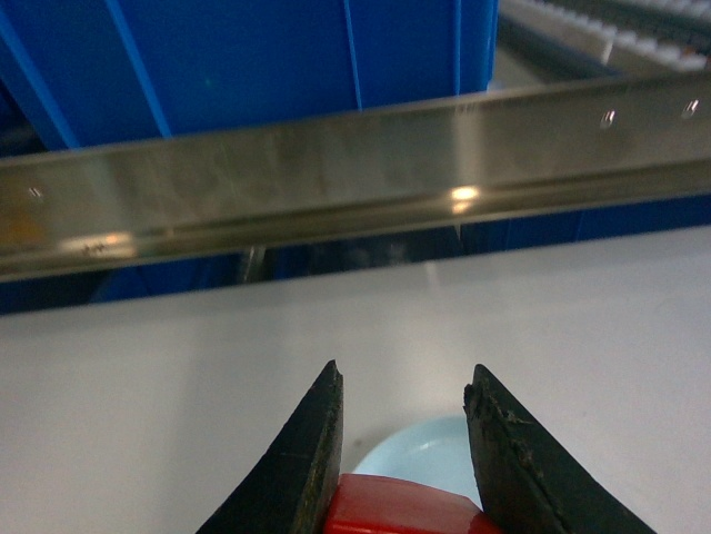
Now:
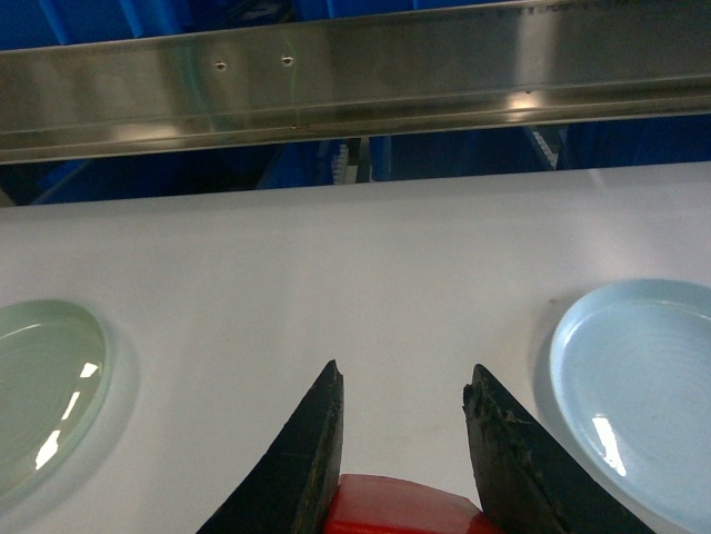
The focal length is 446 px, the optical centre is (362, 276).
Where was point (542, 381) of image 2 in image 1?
hidden
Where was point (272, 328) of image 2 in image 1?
[46, 464]
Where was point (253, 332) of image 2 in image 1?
[24, 471]
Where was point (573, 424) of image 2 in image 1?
out of view
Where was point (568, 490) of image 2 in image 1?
on the gripper
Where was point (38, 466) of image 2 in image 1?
out of view
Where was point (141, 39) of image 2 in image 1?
out of view
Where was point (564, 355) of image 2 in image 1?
hidden
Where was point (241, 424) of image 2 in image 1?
out of view
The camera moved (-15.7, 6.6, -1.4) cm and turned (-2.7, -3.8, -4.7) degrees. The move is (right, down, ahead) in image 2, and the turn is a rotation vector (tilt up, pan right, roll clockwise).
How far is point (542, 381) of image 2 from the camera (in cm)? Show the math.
Match in image 1: hidden, so can't triangulate
Depth by eye: about 32.4 cm
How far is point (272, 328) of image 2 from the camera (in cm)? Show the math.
Match in image 1: (46, 464)
Lens distortion: small
Corrected for the turn = (46, 464) rotated by (2.7, 3.8, 4.7) degrees = (81, 409)
Shift in x = 81 - 272 = -191 px
Pixels from centre = 81 - 362 = -281 px
Depth = (focal length * move right - pixels from centre * move ahead) / shift = (446 * (-15.7) - (-281) * (-1.4)) / (-191) = (-7002.2 - 393.4) / (-191) = -7395.6 / (-191) = 38.7 cm
